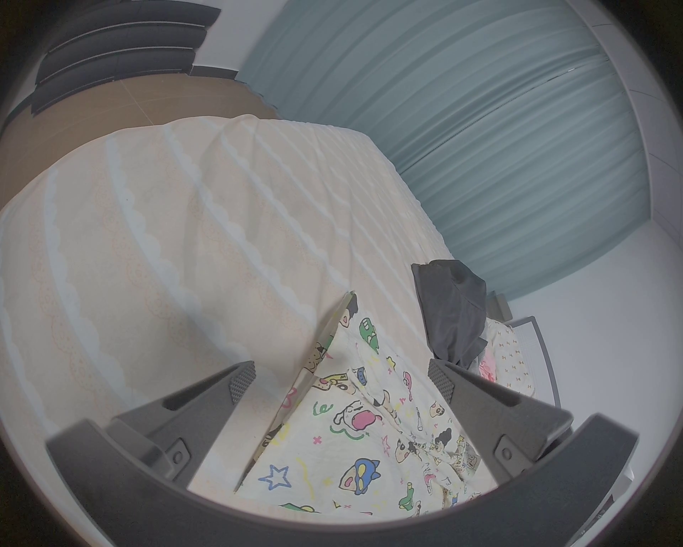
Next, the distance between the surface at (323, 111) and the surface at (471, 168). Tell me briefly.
116.0 centimetres
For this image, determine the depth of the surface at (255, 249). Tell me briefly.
Close to 17.7 centimetres.
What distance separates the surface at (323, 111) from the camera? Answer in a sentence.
The camera is 111.7 centimetres from the surface at (323, 111).
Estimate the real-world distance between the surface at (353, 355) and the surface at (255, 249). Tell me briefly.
Straight line: 13.9 centimetres.
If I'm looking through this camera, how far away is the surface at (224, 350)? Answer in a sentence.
That's 12.0 centimetres.
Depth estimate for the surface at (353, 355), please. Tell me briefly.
Depth: 15.4 centimetres.
